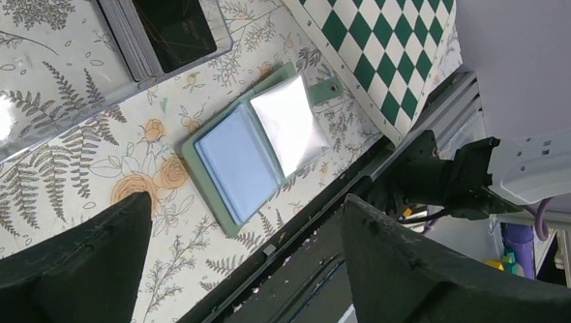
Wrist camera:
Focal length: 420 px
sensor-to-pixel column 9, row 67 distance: 25 cm.
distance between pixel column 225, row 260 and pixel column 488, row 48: 63 cm.
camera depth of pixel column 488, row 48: 76 cm.
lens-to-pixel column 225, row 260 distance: 39 cm.
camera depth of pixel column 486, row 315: 6 cm.
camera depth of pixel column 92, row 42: 29 cm.
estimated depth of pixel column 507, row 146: 48 cm.
